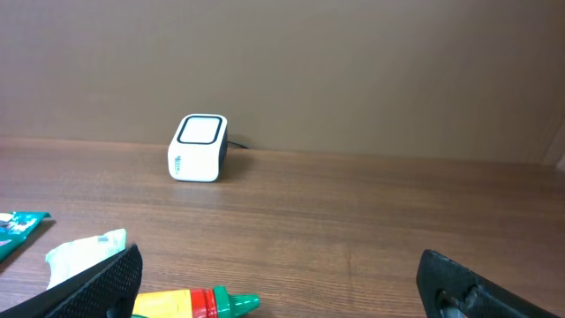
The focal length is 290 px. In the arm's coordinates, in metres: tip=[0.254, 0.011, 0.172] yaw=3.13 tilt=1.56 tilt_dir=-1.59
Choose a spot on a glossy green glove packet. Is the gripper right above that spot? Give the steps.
Glossy green glove packet: pixel (18, 222)
Going straight down, the gripper lands: below the image
Gap right in the image ≈ -0.335 m
Gap up in the image ≈ 0.225 m
Image right, in the arm's axes = (cos(yaw), sin(yaw)) = (cos(3.13), sin(3.13)) = (-1.000, 0.012)
Image up, in the arm's axes = (-sin(yaw), cos(yaw)) = (-0.012, -1.000)
Move = gap right × image right + gap up × image up = -0.335 × (-1.000, 0.012) + 0.225 × (-0.012, -1.000) = (0.332, -0.229) m
Goal = tip + move = (0.254, 0.011) + (0.332, -0.229) = (0.586, -0.218) m
Distance to move = √(0.332² + (-0.229)²) = 0.403 m
Lined up (within 0.02 m)? 0.403 ≥ 0.02, so no
